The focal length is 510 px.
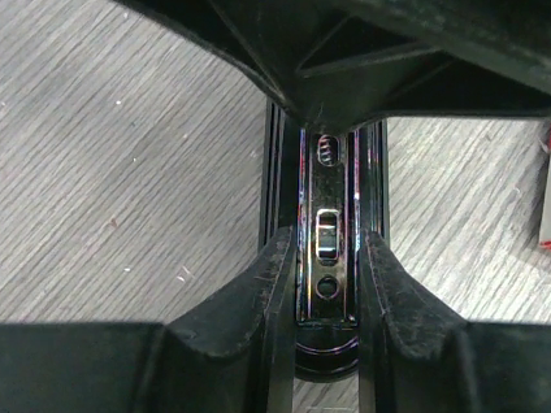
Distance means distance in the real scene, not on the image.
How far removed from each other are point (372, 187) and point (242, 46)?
0.064m

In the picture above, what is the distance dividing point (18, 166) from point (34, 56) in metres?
0.039

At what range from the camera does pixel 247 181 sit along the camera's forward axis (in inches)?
6.67

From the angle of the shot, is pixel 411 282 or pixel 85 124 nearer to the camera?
pixel 411 282

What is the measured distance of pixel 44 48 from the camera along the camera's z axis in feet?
0.597

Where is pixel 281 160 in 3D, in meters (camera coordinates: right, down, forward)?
(0.002, -0.013, 0.146)

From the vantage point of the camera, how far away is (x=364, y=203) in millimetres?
136

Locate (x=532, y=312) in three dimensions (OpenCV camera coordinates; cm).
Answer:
(8.2, 3.4, 15.7)

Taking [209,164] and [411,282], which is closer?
[411,282]

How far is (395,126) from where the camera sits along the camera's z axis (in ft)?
0.559

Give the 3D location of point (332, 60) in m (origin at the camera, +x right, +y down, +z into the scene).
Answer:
(0.009, -0.024, 0.084)

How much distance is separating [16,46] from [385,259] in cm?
14.9

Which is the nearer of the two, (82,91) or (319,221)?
(319,221)

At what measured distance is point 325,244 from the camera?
134 mm

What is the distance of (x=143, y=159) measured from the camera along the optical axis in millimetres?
173

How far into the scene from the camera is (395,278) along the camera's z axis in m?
0.102

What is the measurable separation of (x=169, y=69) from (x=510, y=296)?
0.137m

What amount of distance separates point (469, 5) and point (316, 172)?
88mm

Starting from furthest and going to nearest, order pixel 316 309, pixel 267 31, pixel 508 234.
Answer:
1. pixel 508 234
2. pixel 316 309
3. pixel 267 31

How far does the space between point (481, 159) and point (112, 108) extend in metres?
0.126

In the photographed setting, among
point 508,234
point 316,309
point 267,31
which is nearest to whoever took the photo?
point 267,31

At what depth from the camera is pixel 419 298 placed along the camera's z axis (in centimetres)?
9.1

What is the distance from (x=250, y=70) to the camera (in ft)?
0.313
